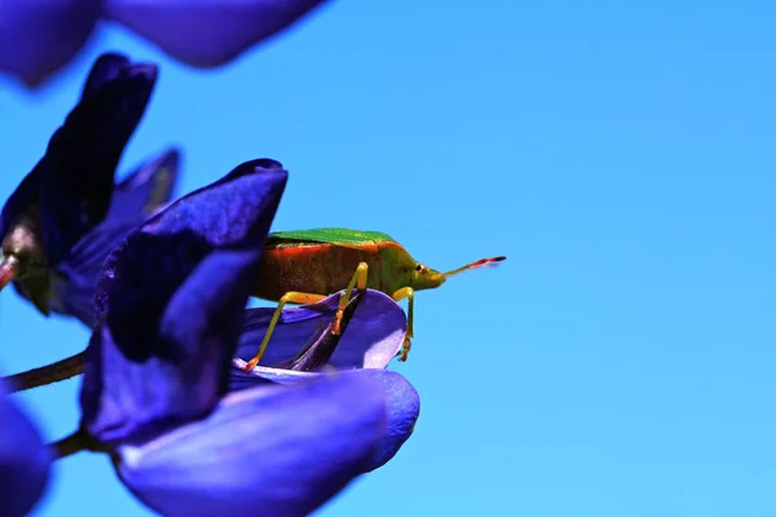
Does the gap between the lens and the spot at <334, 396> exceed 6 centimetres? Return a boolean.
True
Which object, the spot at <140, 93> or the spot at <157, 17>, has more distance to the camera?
spot at <140, 93>
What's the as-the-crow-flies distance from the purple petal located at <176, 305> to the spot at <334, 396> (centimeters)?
1.0
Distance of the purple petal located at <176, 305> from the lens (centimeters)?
9.8
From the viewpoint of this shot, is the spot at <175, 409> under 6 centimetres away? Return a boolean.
False
